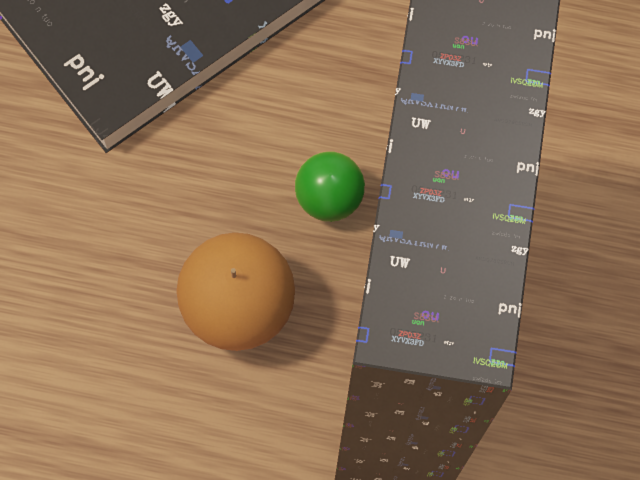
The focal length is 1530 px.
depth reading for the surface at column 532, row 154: 55.7 centimetres
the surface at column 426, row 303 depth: 53.9 centimetres
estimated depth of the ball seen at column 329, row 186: 85.0 centimetres
